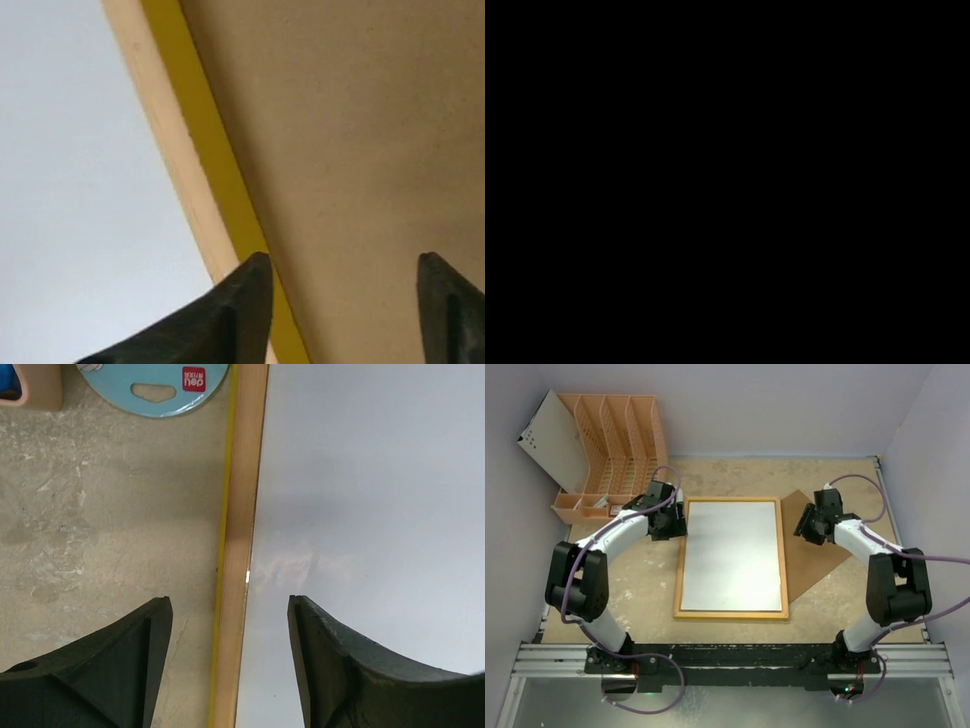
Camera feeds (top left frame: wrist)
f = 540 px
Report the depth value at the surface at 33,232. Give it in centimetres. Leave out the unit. 27.1
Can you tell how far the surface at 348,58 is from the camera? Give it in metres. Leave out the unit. 0.173
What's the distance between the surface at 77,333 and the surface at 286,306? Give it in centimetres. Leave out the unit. 12.2
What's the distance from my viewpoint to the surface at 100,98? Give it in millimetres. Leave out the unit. 226
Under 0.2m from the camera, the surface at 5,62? No
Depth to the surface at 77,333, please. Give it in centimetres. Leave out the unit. 28.0
